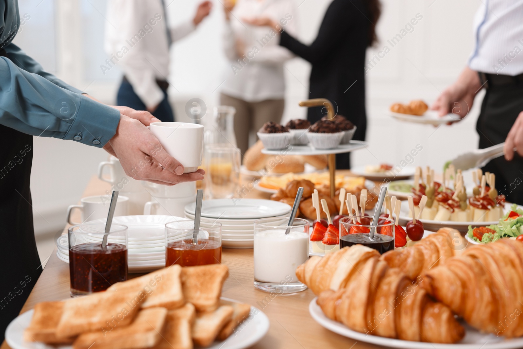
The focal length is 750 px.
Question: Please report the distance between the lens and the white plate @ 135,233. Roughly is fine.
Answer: 101 cm.

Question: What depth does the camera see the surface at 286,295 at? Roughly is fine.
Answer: 89 cm.

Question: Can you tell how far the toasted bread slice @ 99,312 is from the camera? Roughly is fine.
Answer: 73 cm.

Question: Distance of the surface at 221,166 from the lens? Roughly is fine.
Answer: 138 cm.

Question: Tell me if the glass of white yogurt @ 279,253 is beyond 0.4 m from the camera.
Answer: Yep.

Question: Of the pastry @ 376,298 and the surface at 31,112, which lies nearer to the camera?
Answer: The pastry @ 376,298.

